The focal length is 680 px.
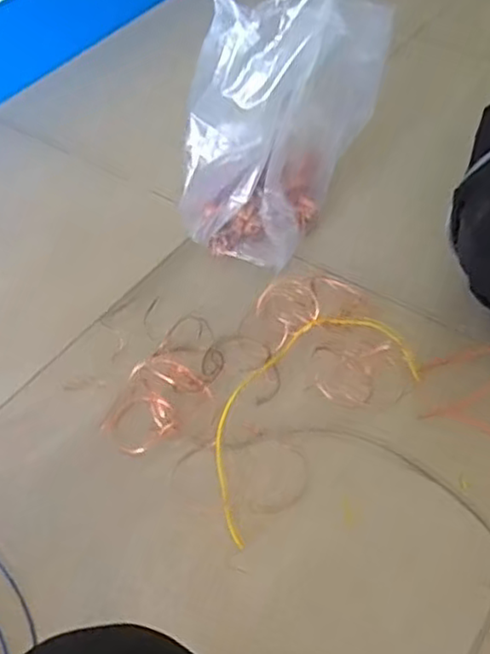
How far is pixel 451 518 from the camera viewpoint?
0.634 meters

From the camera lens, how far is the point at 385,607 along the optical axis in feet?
1.896

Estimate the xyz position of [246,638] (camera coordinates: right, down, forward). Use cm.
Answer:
(0.1, 26.1, 55.9)

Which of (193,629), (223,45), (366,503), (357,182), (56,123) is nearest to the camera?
(193,629)

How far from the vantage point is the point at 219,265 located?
851 mm

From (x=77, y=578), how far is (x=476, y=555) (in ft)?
1.180

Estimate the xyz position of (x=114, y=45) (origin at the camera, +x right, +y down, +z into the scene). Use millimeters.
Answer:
(-220, -472, 1180)

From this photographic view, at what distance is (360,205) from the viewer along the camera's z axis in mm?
932

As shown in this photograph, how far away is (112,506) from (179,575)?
0.096 m

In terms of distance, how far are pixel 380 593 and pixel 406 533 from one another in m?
0.065

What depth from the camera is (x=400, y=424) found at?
0.709 meters

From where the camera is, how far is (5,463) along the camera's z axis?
2.180ft

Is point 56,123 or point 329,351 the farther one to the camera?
point 56,123

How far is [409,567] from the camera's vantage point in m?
0.601

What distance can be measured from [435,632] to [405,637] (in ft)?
0.086

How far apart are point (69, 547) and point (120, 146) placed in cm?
65.6

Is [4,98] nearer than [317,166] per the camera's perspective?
No

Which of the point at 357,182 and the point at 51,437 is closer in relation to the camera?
the point at 51,437

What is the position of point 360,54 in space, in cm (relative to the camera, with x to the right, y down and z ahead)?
(12.3, -29.2, 75.8)

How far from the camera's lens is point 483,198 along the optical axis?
2.283ft

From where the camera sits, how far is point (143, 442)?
0.688 metres

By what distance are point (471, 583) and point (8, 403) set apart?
49.0cm

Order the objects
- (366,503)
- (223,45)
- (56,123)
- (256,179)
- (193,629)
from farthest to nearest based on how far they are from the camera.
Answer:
(56,123) → (256,179) → (223,45) → (366,503) → (193,629)
